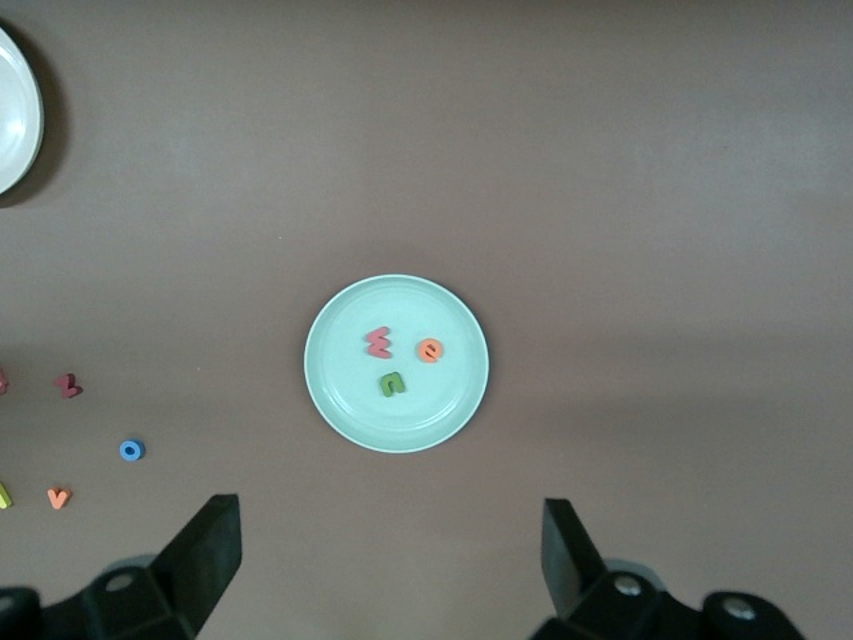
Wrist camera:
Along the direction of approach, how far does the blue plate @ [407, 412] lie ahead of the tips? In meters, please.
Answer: 0.417 meters more.
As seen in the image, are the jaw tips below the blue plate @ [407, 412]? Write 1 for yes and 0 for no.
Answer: 1.
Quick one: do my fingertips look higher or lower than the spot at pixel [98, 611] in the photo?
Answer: In the photo, the fingertips appear higher than the spot at pixel [98, 611].
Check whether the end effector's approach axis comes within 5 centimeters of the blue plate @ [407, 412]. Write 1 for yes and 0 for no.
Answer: 0
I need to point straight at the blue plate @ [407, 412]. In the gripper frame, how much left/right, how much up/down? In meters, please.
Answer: Go 0.011 meters to the left and 0.092 meters down.
